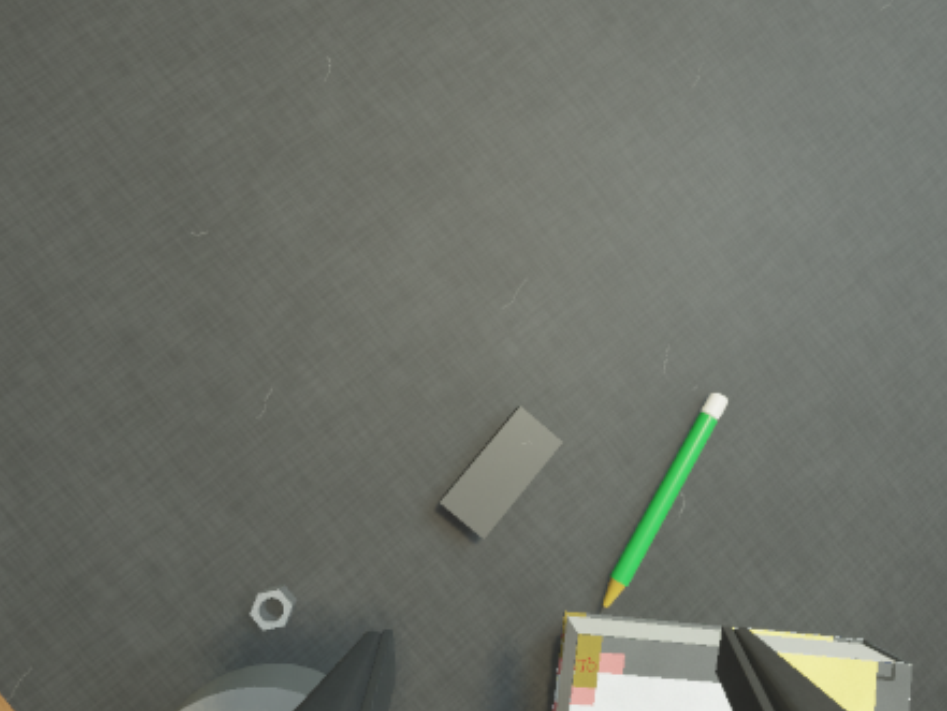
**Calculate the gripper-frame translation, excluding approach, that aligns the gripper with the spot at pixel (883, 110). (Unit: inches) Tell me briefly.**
About 8.0 in right and 5.2 in up.

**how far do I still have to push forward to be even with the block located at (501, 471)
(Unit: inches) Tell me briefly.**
Roughly 5.7 in ahead of the tips.

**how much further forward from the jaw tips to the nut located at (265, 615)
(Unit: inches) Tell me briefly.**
Around 4.8 in forward.

